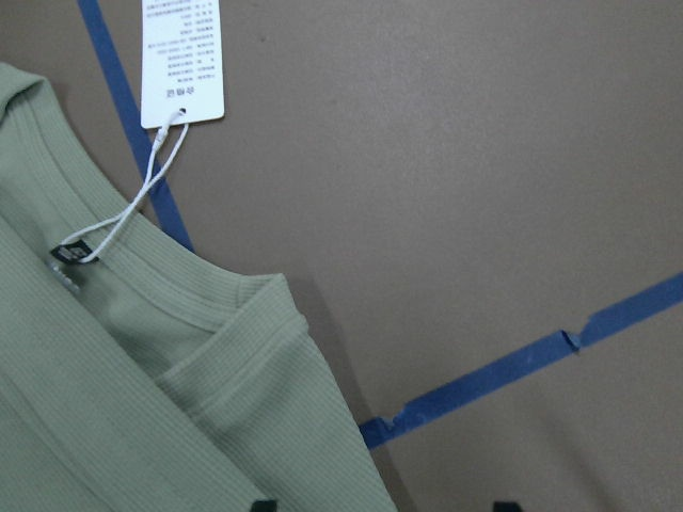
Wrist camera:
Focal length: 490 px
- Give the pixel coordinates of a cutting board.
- not in the image
